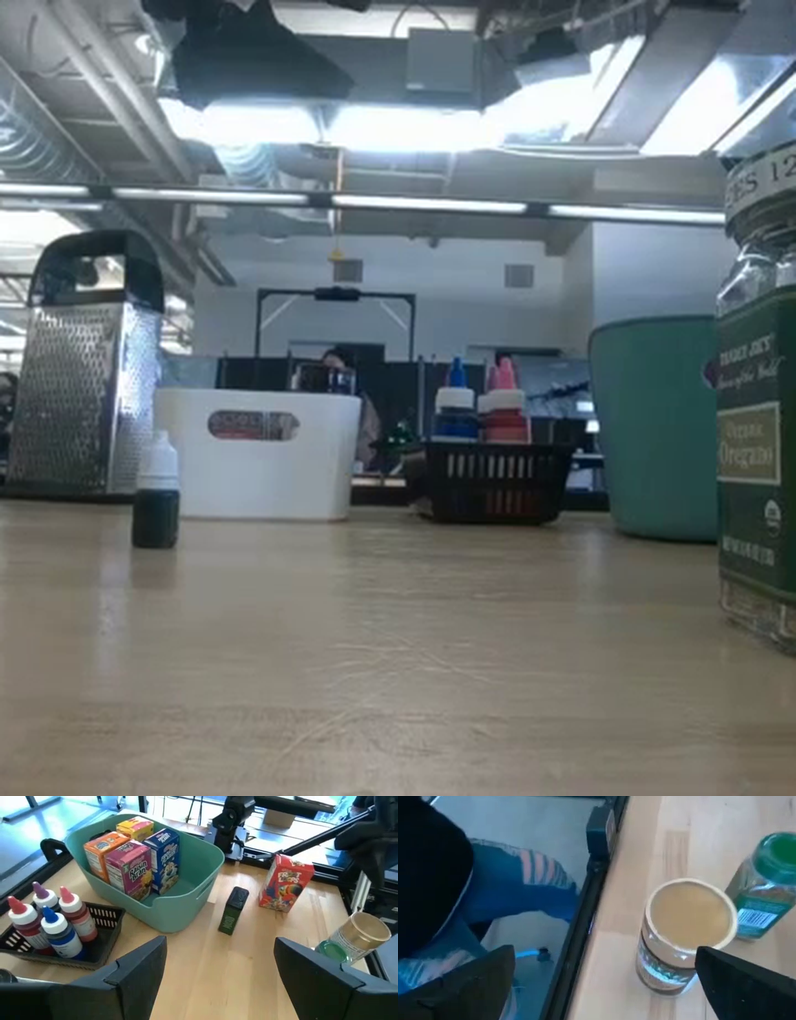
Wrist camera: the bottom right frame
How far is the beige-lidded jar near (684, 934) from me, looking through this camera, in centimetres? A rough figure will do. Around 16 centimetres.
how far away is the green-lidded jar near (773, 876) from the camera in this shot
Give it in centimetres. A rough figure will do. It's about 20 centimetres away.
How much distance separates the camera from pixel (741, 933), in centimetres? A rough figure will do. Maybe 26 centimetres.
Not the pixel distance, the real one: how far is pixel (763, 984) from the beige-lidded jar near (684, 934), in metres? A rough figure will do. Looks like 0.09 metres.
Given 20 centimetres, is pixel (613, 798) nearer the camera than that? nope
